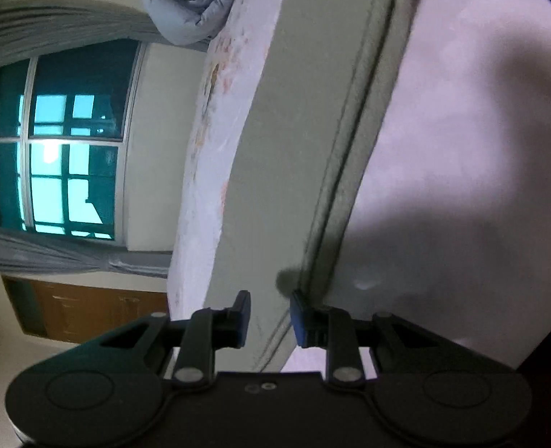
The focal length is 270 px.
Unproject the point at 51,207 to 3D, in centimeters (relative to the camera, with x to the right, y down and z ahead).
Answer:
(-178.8, -16.3, 159.2)

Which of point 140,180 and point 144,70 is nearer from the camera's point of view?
point 144,70

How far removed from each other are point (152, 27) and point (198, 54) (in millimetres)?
371

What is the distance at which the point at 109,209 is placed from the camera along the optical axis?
1.776 meters

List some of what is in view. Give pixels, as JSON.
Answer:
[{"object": "pants", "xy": [286, 140]}]

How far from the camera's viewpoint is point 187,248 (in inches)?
31.04

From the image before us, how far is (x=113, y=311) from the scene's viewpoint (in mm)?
2049

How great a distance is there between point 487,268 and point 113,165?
2059mm

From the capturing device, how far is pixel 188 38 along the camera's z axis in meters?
0.816

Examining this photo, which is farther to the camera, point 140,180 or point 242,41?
point 140,180

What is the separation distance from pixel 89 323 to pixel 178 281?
1.838 m

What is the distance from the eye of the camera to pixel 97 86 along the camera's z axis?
1.352 m

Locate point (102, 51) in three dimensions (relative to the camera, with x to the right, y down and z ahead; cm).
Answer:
(-115.4, -117.9, 123.9)

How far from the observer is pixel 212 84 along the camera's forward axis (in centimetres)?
67.2

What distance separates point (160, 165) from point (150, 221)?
433 millimetres

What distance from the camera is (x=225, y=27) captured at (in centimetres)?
67.4

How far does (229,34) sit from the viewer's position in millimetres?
549
